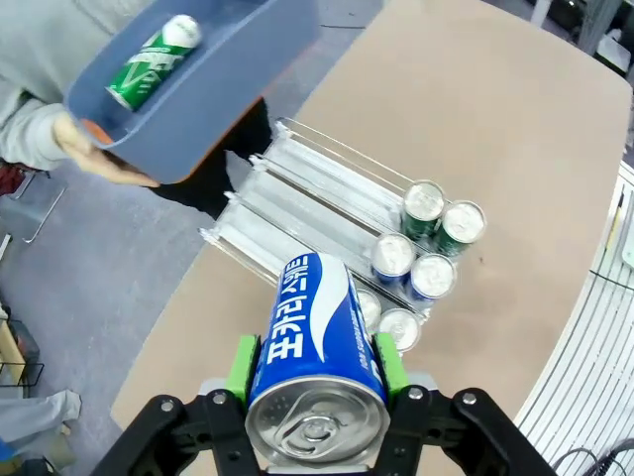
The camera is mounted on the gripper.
Along the camera's viewing axis, the surface at x=198, y=65 is 284 millimeters out.
As the crow flies, the surface at x=398, y=415 to the surface at x=49, y=321 is 2301 millimeters.
Measured point to point, the surface at x=346, y=232 and the surface at x=475, y=336 are 260 millimeters apart.
Relative to the camera, the surface at x=475, y=336 sits at a depth of 492 millimeters.
The camera is separated from the surface at x=301, y=89 by 1734 millimeters.
Between the surface at x=346, y=232 and the surface at x=165, y=209, the nearer to the camera turns out to be the surface at x=346, y=232.
The 3D distance between the surface at x=165, y=209 and the surface at x=198, y=65 comes to 1540 millimeters.
The z-distance from the camera to the surface at x=398, y=415 is 93 millimeters.
